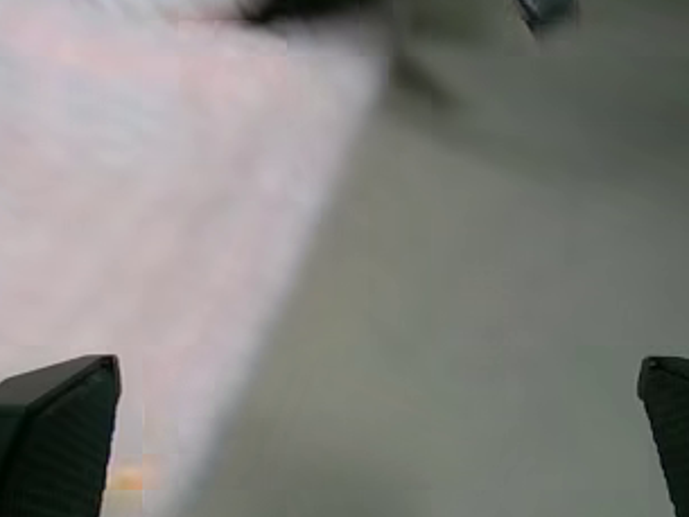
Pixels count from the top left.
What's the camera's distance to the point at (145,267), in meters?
Looks like 0.200 meters.

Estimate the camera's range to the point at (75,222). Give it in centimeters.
20.4 centimeters from the camera.

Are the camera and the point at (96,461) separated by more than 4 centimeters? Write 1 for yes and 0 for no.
1

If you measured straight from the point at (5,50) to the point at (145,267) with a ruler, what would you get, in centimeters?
It's about 8.1 centimeters.

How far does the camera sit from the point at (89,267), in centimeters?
The point at (89,267) sits about 19.6 centimeters away.

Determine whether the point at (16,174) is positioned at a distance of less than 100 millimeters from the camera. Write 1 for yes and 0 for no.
0

